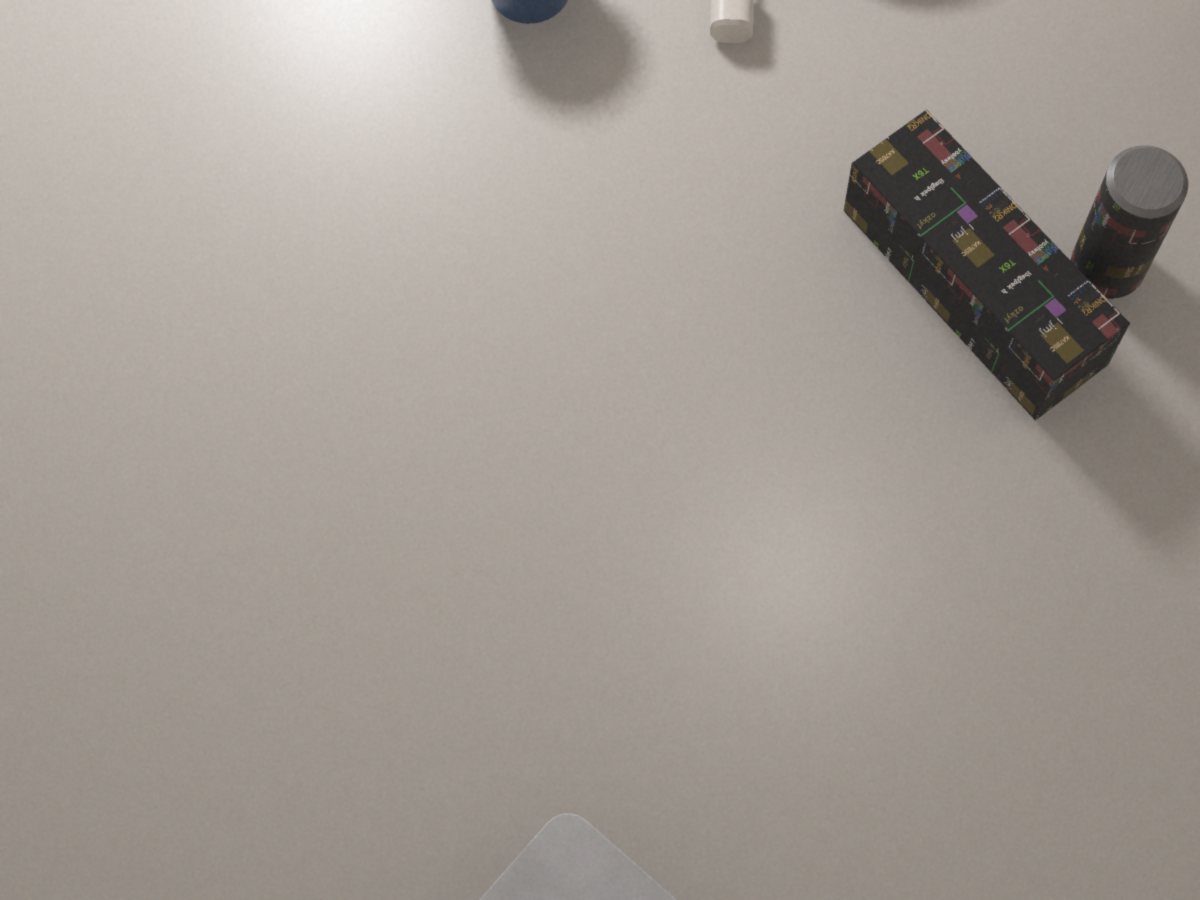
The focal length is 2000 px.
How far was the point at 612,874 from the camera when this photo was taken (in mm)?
1195

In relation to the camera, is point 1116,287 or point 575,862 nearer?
point 575,862

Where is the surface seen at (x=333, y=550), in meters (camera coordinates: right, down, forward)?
(-0.183, 0.069, 1.372)

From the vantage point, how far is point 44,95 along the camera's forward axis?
1.505 m

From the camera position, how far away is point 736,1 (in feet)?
4.847

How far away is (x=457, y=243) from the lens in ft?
4.758

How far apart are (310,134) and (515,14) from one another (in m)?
0.178

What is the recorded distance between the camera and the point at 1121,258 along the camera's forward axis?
1353 mm

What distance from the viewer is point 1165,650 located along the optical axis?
4.356 feet

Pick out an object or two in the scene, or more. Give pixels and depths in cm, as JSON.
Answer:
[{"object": "can", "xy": [1130, 219], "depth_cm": 130.3}]

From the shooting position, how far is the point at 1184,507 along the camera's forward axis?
1.362m

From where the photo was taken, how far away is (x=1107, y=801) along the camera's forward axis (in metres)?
1.294

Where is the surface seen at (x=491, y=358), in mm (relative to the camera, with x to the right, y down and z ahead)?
(-77, -65, 1418)

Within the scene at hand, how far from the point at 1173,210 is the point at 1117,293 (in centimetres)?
11.8

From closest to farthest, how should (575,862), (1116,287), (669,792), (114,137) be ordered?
(575,862) → (669,792) → (1116,287) → (114,137)

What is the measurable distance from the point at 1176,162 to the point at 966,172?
5.61 inches

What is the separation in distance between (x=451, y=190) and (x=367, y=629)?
0.335 metres

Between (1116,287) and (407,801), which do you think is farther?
(1116,287)
